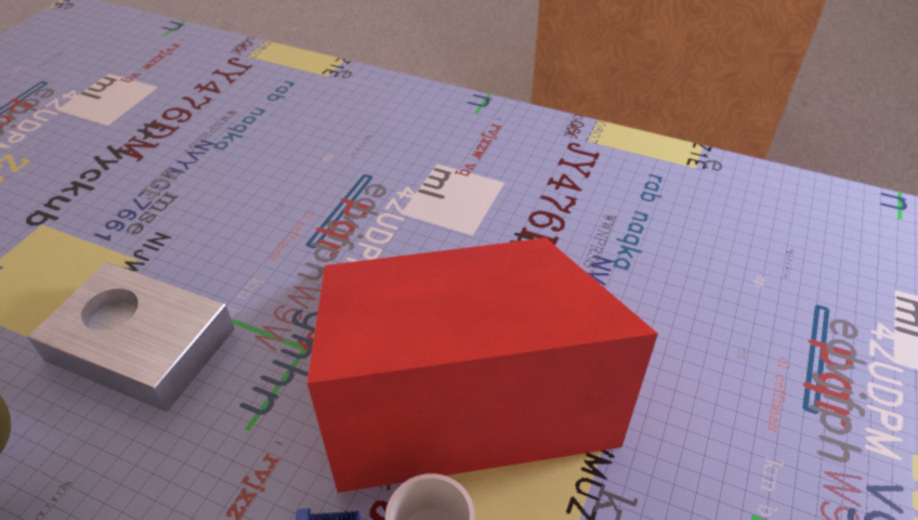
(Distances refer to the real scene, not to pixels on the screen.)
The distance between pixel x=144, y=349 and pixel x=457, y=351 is 15.9 centimetres.
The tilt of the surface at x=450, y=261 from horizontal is 31 deg.
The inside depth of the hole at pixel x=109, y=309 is 0.9 centimetres.
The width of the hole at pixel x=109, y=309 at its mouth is 2.6 centimetres.
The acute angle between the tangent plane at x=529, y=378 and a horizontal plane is 90 deg.
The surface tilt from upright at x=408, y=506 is 1 deg.
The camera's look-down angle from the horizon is 46 deg.
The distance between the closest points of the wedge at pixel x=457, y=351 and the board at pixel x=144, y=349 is 4.6 centimetres.
